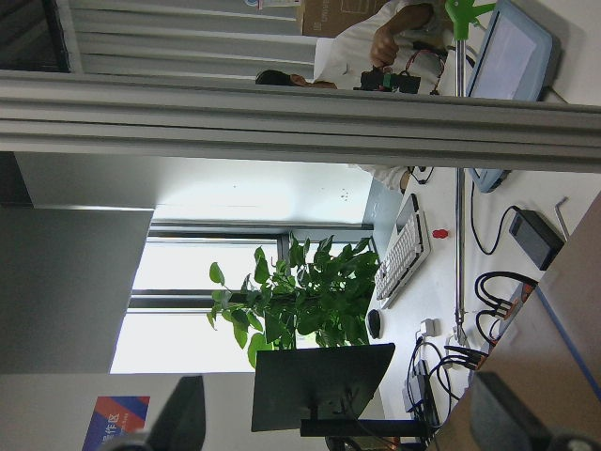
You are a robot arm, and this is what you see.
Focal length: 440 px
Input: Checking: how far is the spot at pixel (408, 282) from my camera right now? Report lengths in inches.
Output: 51.3 in.
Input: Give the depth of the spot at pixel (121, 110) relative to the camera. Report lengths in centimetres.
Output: 35.9 cm.
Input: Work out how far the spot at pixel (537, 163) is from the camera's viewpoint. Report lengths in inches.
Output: 16.7 in.
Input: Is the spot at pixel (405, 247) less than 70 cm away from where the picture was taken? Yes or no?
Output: No.
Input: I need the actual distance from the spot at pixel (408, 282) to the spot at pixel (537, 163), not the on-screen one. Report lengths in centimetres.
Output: 91.3 cm.
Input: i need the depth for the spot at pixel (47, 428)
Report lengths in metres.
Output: 2.427 m.
